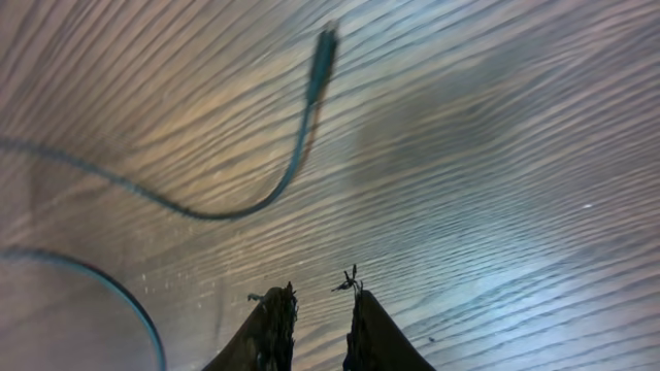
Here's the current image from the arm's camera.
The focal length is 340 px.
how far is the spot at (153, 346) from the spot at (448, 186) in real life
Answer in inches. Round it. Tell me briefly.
Close to 10 inches.
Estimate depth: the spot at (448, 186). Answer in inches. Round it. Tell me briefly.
7 inches or so.
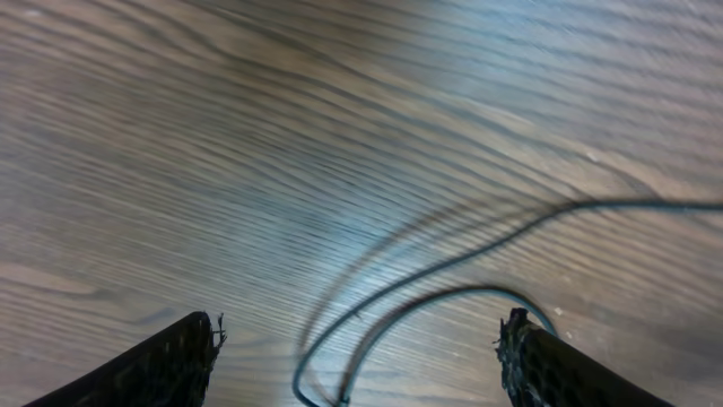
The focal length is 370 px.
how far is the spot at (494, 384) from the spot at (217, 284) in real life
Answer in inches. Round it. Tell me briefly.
Close to 7 inches.
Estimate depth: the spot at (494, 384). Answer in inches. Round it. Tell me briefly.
9 inches or so.
